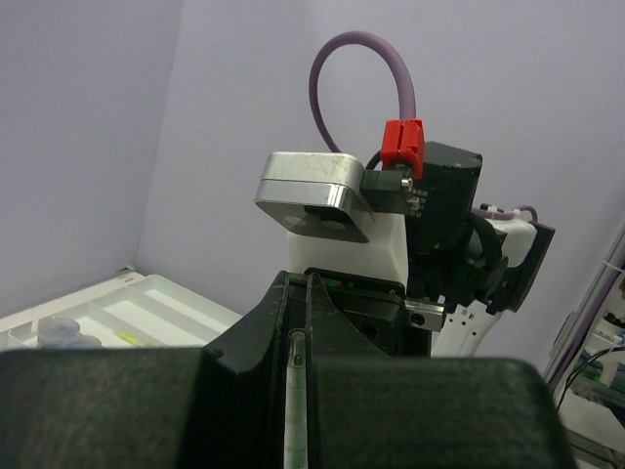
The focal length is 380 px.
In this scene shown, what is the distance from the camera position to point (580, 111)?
681 mm

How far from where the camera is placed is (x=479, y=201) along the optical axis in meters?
0.76

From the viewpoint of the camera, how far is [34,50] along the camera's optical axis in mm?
605

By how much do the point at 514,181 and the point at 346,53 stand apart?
42.4 centimetres

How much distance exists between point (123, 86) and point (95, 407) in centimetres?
91.6

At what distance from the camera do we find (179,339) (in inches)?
30.37

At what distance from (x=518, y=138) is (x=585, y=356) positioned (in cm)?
44.9

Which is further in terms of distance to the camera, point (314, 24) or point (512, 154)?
point (314, 24)

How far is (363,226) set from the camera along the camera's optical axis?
0.496 ft

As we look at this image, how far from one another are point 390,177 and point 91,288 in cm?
89.8

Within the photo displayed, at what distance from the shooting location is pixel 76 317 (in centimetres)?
72.9

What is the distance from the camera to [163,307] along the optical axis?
2.717 ft

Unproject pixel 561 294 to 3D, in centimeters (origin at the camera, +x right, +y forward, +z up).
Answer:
(48.3, 75.1, -11.4)

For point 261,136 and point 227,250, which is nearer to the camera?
point 261,136

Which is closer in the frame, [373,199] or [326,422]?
[326,422]

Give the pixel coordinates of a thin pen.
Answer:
[295,392]

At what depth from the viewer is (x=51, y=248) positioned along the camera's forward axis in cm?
77.8

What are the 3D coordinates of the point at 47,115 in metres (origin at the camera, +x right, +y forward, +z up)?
(-0.479, 0.665, 0.215)
